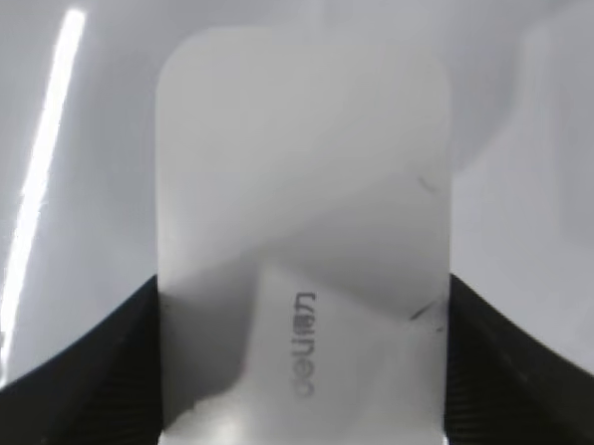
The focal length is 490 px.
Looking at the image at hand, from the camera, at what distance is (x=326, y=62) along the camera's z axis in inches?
3.66

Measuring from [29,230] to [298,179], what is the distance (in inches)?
8.57

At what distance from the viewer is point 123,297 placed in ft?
0.876

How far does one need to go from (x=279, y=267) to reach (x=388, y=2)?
0.156m

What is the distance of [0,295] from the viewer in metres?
0.276

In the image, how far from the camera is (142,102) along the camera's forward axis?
0.765 feet

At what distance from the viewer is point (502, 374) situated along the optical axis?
0.260 feet

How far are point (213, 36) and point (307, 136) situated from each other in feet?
0.085

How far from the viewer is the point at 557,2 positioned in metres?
0.200

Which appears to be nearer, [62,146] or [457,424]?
[457,424]

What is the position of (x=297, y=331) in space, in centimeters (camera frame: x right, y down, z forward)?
(0.0, 2.2, 10.1)

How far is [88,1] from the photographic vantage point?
222 mm

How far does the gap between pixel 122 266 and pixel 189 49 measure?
0.191m

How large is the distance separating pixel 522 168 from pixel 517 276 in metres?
0.054

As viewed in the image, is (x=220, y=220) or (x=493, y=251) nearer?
(x=220, y=220)

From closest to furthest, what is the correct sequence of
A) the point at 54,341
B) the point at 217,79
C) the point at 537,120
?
the point at 217,79
the point at 537,120
the point at 54,341

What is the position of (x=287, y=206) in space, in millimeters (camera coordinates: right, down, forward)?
(-2, -3, 97)

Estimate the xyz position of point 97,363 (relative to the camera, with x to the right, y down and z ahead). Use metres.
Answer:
(-0.031, 0.022, 0.079)

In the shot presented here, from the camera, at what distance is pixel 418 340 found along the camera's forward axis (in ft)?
0.332

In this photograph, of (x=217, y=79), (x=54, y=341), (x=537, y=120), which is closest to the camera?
(x=217, y=79)

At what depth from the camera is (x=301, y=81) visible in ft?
0.307

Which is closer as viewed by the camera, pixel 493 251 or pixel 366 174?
pixel 366 174

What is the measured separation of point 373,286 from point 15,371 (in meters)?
0.273
